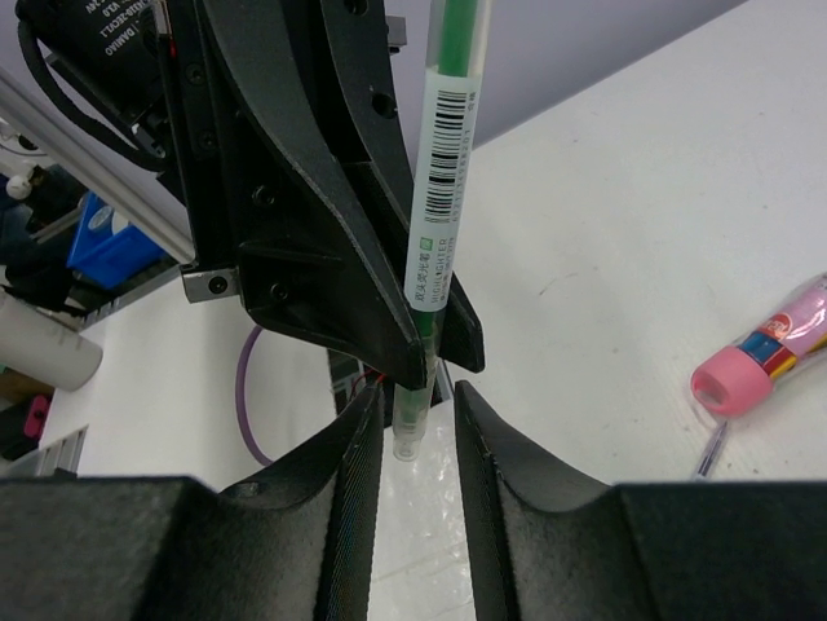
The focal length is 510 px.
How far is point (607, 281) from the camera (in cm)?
47.7
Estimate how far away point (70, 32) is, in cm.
18.7
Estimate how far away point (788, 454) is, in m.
0.343
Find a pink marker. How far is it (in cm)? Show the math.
Position in the image: (737, 378)
Opposite edges: (755, 328), (788, 371)
Size in the image = √((788 - 755)² + (371 - 328)²) = 54 px
True size ≈ 3.5 cm
Depth = focal length · true size / size in the image = 510 · 3.5 / 54 = 33.1 cm
